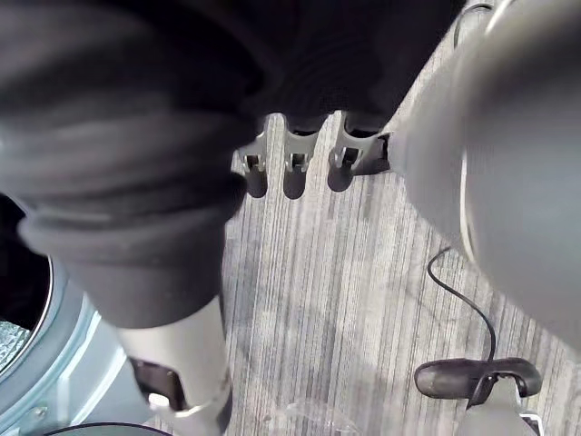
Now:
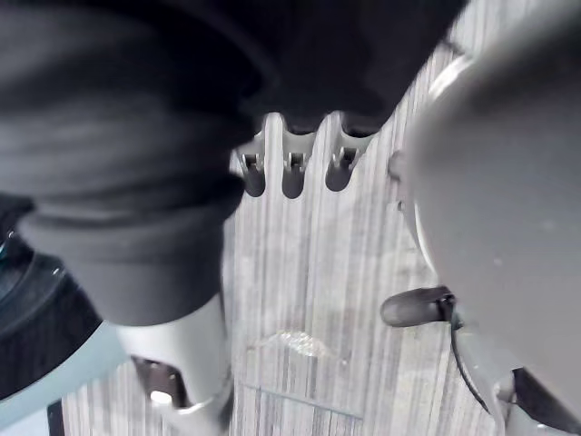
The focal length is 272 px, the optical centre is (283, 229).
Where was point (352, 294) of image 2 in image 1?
[383, 365]
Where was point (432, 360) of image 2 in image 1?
out of view
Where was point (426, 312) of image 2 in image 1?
[465, 392]
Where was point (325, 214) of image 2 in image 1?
[355, 276]
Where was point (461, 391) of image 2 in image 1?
out of view
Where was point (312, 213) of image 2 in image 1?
[341, 273]
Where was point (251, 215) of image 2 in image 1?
[274, 270]
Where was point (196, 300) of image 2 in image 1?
on the gripper
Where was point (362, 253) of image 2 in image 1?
[395, 321]
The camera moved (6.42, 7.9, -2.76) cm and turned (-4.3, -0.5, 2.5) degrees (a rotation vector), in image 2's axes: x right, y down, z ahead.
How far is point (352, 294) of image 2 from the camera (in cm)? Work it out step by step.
Same point in image 1: (383, 365)
Lens distortion: small
Without the rotation = (383, 365) rotated by (4.3, 0.5, -2.5) degrees = (388, 336)
Disparity in y = 336 - 294 = 42 px
Pixels from centre = 336 - 229 = 107 px
Depth = (focal length * move down - pixels from centre * move ahead) / disparity = (272 * 7.9 - 107 * (-2.76)) / 42 = (2148.8 - (-295.32)) / 42 = 2444.12 / 42 = 58.2 cm
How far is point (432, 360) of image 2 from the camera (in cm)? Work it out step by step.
Same point in image 1: out of view, so can't triangulate
Depth ≈ 53.9 cm
